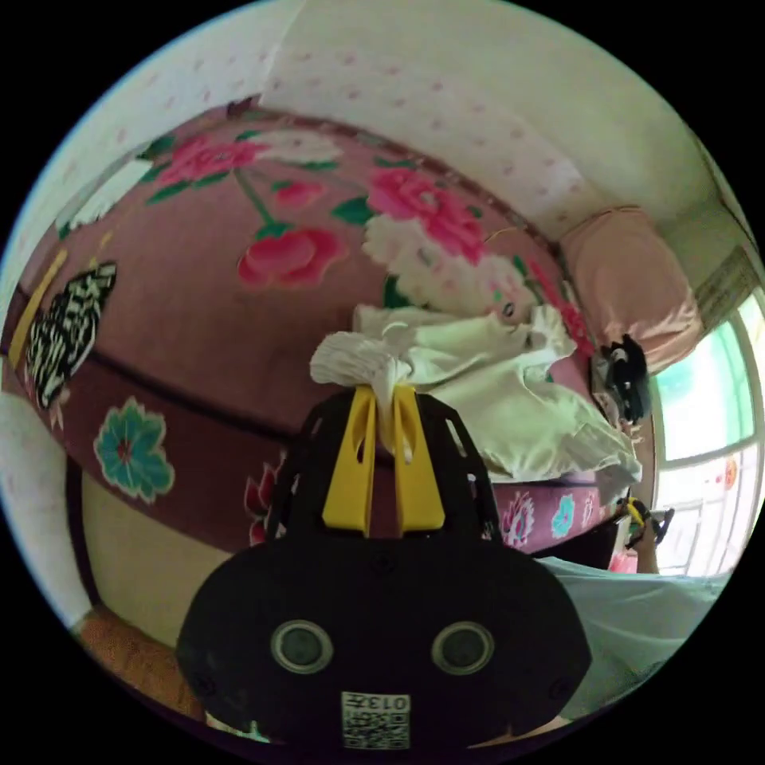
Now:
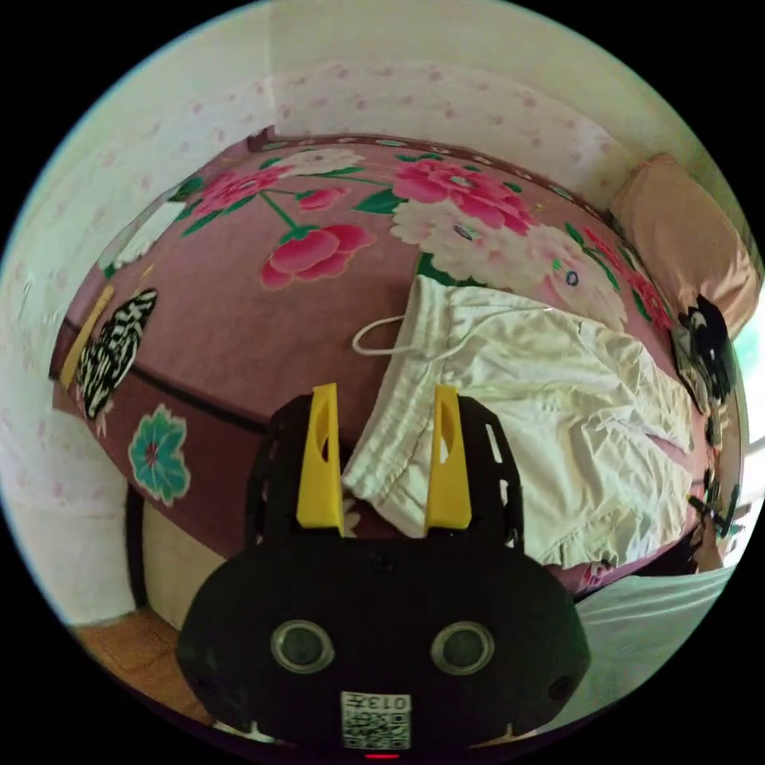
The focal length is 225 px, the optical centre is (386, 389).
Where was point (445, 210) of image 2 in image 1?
[412, 231]
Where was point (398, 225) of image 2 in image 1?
[369, 241]
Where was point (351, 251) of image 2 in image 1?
[326, 262]
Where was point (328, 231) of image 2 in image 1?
[305, 234]
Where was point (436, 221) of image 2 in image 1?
[403, 241]
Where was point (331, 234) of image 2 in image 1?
[307, 238]
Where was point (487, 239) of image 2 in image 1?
[444, 267]
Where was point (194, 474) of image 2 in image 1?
[177, 471]
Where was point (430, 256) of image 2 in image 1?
[396, 278]
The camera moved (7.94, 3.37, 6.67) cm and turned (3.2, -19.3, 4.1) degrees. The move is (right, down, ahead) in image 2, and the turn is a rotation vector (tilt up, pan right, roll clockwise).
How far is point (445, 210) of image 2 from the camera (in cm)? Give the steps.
Same point in image 1: (412, 231)
Lens distortion: too large to triangulate
Depth ≈ 50.8 cm
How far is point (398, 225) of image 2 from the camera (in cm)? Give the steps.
Same point in image 1: (369, 241)
Lens distortion: too large to triangulate
Depth ≈ 46.0 cm
